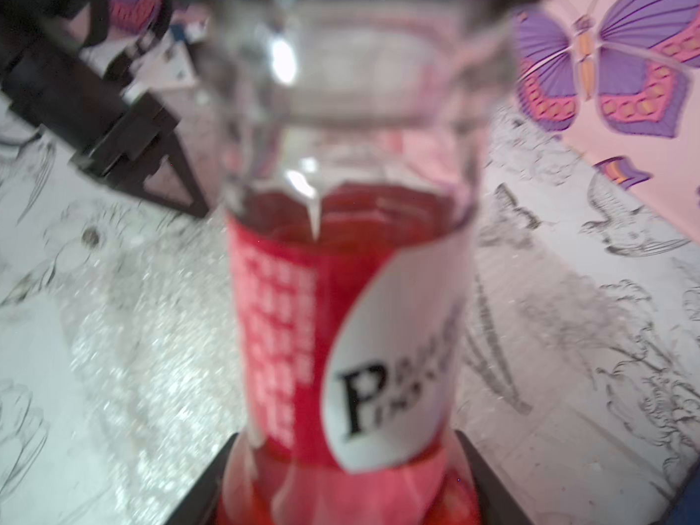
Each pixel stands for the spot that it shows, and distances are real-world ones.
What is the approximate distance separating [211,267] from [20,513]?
0.620 feet

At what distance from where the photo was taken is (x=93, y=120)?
0.756 feet

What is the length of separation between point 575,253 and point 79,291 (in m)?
0.462

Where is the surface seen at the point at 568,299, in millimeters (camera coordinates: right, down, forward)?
(200, 32, 311)

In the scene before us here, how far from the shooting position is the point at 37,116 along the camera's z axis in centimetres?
22.3

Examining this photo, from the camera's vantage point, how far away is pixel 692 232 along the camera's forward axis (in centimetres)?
37.7

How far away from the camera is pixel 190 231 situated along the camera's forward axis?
0.323 m

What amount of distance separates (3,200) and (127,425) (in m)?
0.262

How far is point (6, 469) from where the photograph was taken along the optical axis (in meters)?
0.216

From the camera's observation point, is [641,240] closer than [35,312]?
No

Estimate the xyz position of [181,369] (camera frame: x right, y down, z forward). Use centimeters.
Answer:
(-13.0, 7.6, 25.6)

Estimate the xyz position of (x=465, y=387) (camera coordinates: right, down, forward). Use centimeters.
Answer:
(9.0, 9.1, 26.3)

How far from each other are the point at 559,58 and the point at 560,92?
3.7 centimetres

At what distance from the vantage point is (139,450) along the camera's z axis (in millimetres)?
227

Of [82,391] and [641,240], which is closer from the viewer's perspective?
[82,391]

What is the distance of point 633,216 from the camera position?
1.216 feet

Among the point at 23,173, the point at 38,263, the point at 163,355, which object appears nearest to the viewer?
the point at 163,355

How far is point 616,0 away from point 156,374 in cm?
55.4

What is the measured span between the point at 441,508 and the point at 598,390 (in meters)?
0.275

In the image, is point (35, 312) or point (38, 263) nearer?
point (35, 312)

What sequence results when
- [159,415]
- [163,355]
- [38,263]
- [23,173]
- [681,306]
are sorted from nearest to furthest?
[159,415] → [163,355] → [38,263] → [681,306] → [23,173]

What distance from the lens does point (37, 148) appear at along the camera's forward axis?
36.3 cm

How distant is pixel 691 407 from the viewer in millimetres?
267
